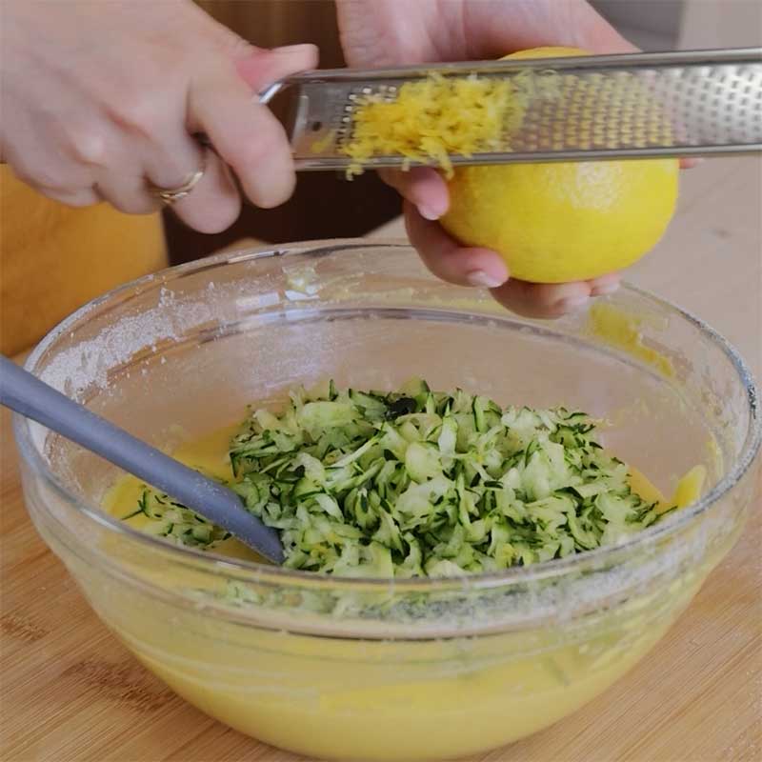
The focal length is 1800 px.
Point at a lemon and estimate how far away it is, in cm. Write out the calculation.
Position in the image: (564, 210)
Endpoints: (442, 217), (672, 208)
Apparent size = √((672 − 442)² + (217 − 208)²) = 230 px
Physical size ≈ 7.4 cm
Depth = focal length × physical size / apparent size = 1800 × 7.4 / 230 = 57.9 cm
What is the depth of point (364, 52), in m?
0.722
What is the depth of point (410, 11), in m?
0.706
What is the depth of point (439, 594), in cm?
48.5
